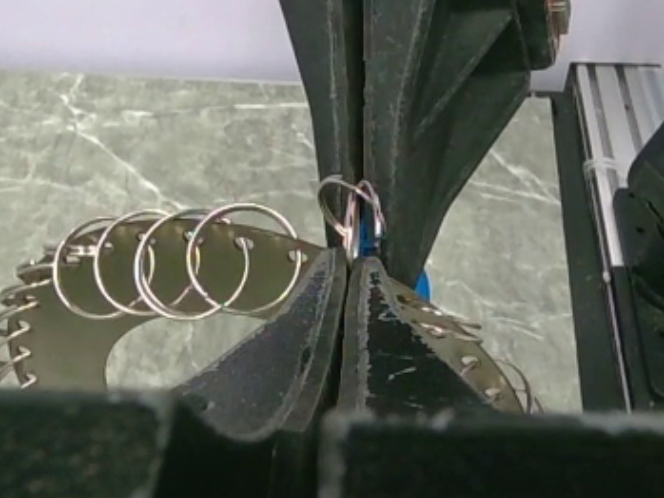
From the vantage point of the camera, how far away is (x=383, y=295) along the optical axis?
119 mm

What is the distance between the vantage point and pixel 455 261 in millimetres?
590

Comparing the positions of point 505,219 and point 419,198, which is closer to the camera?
point 419,198

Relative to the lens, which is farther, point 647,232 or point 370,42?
point 647,232

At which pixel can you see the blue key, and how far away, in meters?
[370,238], 0.161 meters

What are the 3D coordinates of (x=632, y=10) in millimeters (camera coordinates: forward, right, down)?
(697, 296, -234)

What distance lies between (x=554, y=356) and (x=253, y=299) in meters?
0.41

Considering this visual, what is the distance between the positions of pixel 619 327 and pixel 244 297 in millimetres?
441

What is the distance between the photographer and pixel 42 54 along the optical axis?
83.3 centimetres

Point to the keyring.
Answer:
[35, 293]

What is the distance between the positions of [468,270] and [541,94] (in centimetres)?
26.3

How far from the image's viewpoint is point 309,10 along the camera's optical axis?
160 millimetres

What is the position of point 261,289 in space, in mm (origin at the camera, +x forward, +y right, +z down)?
(165, -15, 9)

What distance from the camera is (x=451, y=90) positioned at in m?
0.17

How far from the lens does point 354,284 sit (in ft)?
0.41

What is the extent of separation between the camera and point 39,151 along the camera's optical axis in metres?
0.70

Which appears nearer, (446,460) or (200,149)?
(446,460)

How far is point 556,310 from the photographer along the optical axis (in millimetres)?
554

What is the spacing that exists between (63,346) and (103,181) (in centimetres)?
50.8
